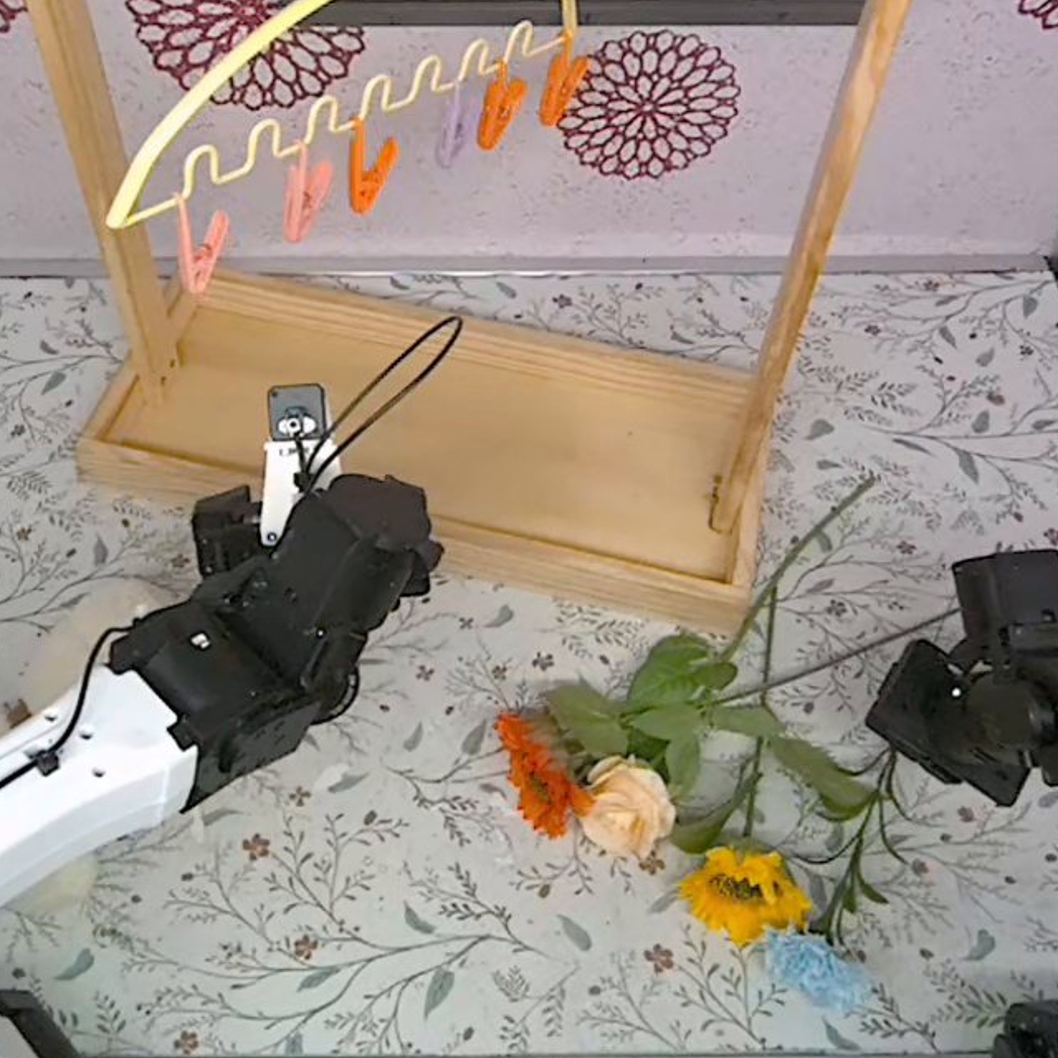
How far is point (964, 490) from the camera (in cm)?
107.2
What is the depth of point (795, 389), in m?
1.15
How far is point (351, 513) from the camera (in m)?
0.60
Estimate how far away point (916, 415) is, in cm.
113.1
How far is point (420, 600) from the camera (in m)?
1.00
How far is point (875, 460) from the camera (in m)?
1.09
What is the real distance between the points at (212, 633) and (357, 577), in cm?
7.6
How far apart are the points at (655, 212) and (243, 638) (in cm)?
77.4
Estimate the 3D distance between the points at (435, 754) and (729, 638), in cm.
25.0
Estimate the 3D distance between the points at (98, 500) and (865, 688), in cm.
64.9
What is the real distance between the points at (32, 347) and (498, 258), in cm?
47.7
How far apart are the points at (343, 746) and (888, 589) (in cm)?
46.0
